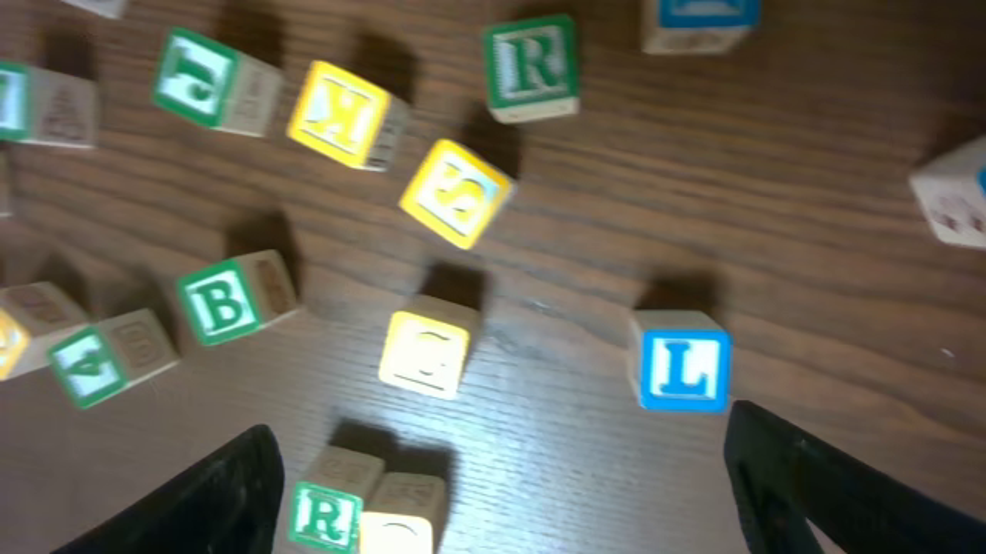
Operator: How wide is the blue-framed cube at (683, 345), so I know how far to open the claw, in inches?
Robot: approximately 1.3 in
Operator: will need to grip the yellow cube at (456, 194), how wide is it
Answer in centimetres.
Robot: approximately 3.1 cm
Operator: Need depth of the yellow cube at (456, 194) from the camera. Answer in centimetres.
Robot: approximately 17.9 cm
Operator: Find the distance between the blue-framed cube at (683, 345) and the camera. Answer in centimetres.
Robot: approximately 17.7 cm
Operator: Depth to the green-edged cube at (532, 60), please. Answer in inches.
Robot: approximately 6.6 in
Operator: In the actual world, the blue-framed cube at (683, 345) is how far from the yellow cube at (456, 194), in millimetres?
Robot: approximately 97 mm
